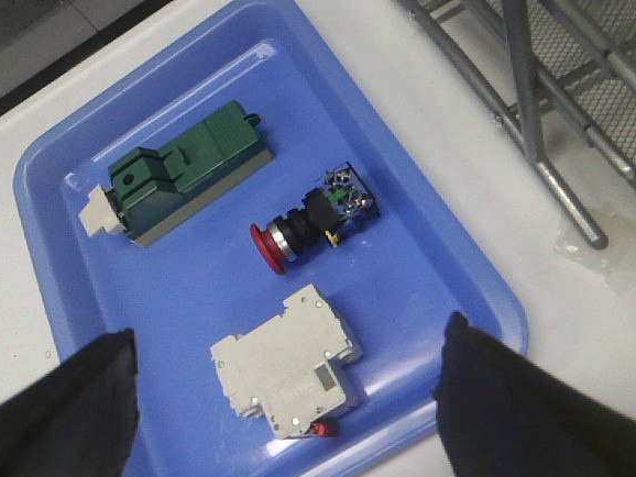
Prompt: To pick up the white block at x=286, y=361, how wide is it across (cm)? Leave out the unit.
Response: 7.7

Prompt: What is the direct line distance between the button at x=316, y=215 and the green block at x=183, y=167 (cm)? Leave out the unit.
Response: 11.0

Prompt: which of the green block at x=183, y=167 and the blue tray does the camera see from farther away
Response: green block

